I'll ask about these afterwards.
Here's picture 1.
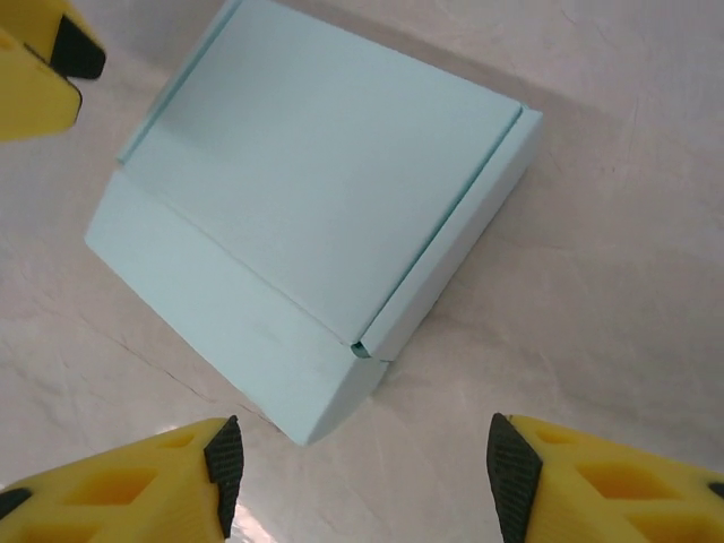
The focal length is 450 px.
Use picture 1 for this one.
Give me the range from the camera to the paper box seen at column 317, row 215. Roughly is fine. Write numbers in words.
Sixteen centimetres
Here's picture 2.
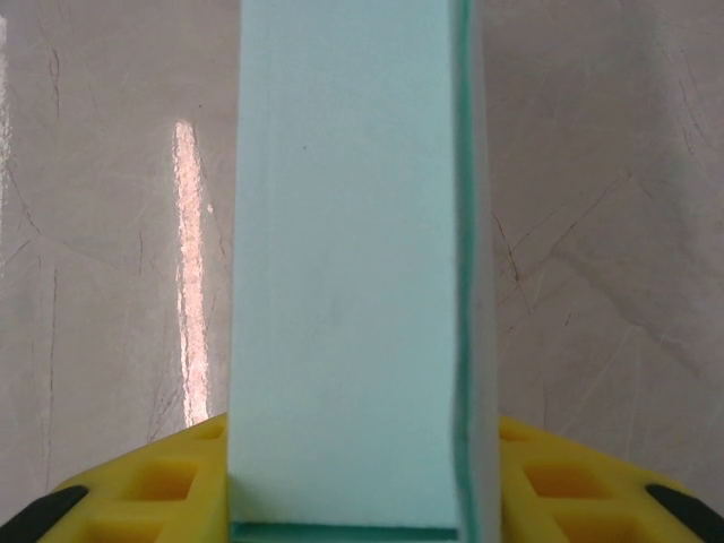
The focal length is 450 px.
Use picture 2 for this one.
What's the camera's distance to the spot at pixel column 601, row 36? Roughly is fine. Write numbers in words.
Seventeen centimetres
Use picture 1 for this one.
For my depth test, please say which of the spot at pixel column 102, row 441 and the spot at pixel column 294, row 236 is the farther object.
The spot at pixel column 102, row 441
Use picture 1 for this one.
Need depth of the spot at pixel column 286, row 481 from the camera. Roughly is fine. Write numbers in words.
Nineteen centimetres
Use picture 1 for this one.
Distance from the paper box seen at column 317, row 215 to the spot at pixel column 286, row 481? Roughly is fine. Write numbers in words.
Eleven centimetres
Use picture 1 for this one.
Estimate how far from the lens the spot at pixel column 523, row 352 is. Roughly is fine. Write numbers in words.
Seventeen centimetres
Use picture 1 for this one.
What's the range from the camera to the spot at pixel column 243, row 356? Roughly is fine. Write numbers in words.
Sixteen centimetres
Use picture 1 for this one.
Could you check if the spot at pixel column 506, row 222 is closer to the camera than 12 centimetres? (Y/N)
N
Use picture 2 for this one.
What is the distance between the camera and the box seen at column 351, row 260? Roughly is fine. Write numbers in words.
Seven centimetres
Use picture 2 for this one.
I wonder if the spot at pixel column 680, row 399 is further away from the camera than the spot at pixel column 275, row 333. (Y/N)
Y
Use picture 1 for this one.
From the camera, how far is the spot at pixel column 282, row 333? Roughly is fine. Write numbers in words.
Sixteen centimetres
